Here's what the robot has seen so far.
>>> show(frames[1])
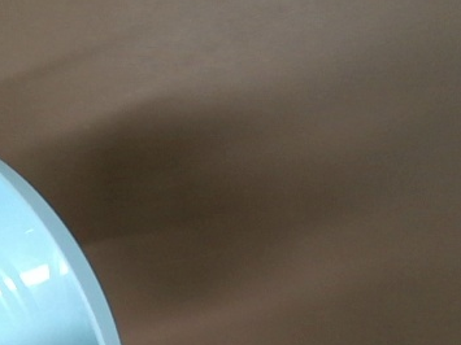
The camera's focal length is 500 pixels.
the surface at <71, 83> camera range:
45.5 cm
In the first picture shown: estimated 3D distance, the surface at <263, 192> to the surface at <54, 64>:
22.4 cm
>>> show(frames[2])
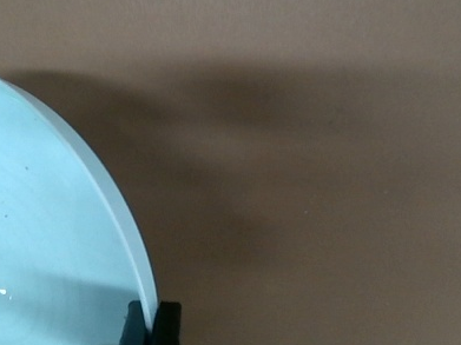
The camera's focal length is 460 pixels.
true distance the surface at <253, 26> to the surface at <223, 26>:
1.5 cm
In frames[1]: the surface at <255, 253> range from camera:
48.1 cm
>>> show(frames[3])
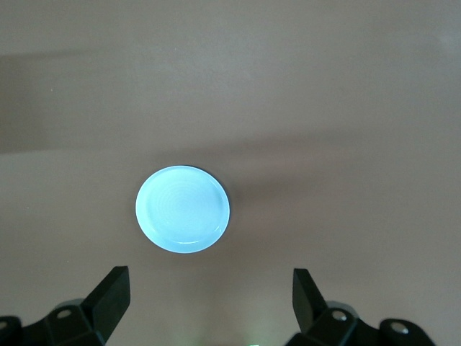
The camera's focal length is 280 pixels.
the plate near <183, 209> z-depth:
56.5 cm
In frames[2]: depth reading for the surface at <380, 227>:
26.5 cm
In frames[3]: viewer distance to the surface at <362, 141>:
53.7 cm
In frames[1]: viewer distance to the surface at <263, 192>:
46.9 cm
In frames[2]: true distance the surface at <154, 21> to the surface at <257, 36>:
5.3 cm
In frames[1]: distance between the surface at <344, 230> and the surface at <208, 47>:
20.4 cm
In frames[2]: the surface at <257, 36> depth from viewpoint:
23.2 cm
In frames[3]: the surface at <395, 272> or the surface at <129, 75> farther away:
the surface at <395, 272>
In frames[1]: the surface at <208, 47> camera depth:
44.6 cm
